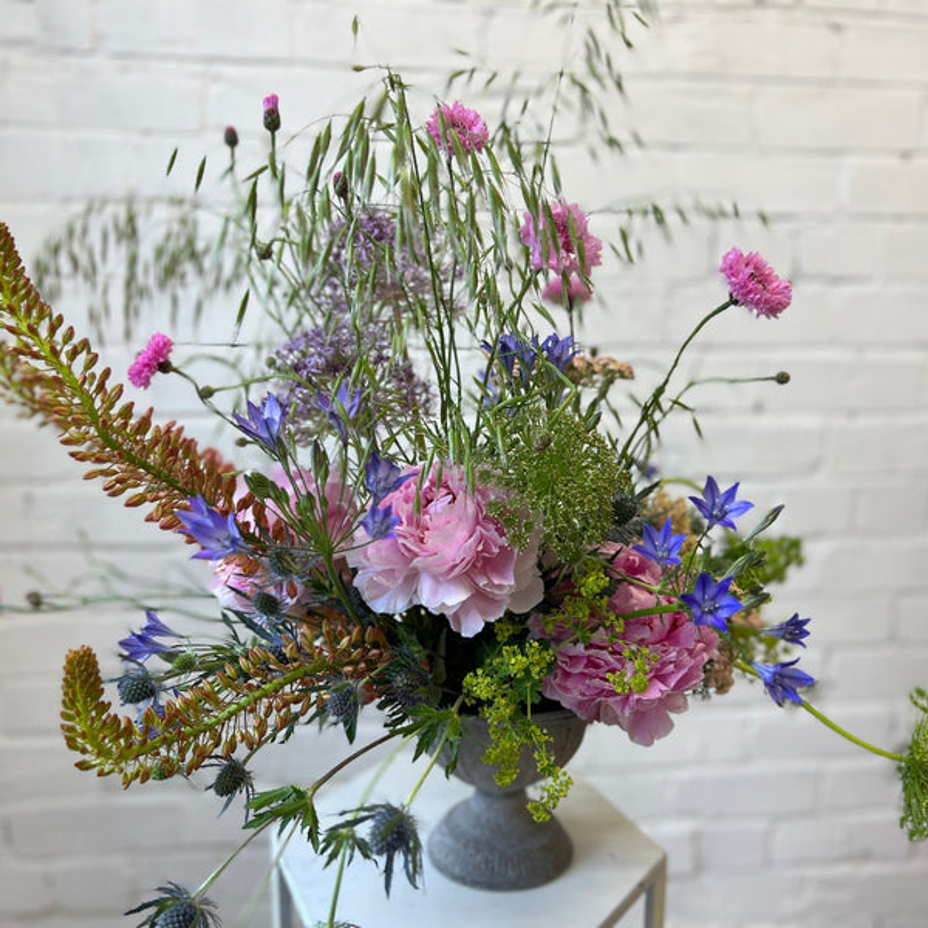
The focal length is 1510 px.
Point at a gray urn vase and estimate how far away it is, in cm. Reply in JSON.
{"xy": [504, 815], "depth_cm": 122.4}
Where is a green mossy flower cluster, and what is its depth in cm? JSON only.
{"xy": [559, 478], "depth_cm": 99.2}
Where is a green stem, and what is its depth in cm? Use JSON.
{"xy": [662, 385], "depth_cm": 106.9}
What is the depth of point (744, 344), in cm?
173.5
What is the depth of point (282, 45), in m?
1.591
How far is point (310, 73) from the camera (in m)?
1.602
